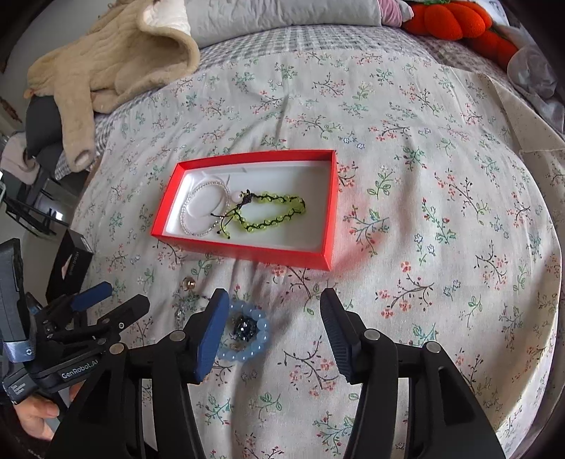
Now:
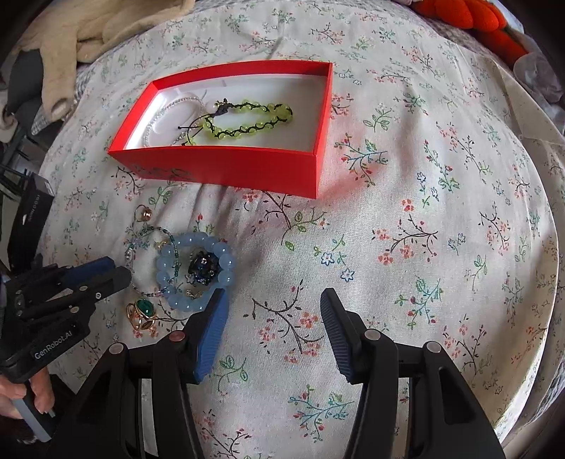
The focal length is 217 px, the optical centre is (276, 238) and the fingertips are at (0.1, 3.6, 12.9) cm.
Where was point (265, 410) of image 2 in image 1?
[295, 431]
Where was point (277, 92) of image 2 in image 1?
[290, 181]
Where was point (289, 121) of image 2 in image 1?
[303, 213]
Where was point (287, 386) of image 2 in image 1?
[311, 413]
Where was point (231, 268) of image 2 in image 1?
[267, 329]
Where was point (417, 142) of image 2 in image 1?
[415, 204]
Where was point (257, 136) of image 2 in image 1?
[279, 228]
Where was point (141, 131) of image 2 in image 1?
[177, 212]
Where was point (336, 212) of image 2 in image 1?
[345, 282]
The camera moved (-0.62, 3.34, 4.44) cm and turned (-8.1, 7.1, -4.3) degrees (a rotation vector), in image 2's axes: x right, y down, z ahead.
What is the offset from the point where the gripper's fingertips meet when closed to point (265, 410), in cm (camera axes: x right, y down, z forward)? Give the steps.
In image 1: (295, 431)
Lens distortion: too large to triangulate
Depth by eye: about 11.7 cm
Right of the camera: about -0.7 cm
Down from the camera: about 12.0 cm
From the fingertips = (right, down, depth) - fingertips = (-0.7, 12.0, 11.7) - (0.1, 3.6, 12.9) = (-0.8, 8.4, -1.2) cm
Between the fingers? no
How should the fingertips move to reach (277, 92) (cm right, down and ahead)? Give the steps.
In image 1: (290, 181)
Lens distortion: too large to triangulate
Depth by eye: about 13.7 cm
Right of the camera: about 0.1 cm
Down from the camera: about -11.0 cm
From the fingertips = (right, down, depth) - fingertips = (0.1, -11.0, 13.7) - (0.1, 3.6, 12.9) = (0.0, -14.6, 0.8) cm
Between the fingers? no
